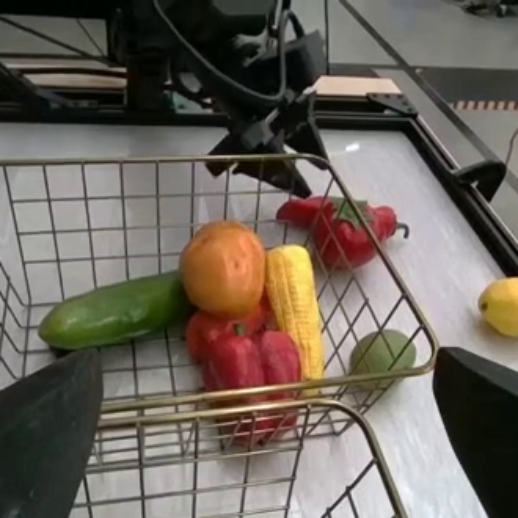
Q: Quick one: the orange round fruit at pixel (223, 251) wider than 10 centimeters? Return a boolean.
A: False
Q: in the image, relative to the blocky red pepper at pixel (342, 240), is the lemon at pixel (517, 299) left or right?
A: Right
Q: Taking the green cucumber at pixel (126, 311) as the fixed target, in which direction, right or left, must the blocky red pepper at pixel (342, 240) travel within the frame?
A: Left
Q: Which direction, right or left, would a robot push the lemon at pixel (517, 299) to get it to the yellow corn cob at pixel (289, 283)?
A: Left
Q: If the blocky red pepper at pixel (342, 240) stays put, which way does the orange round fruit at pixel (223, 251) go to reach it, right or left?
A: Right
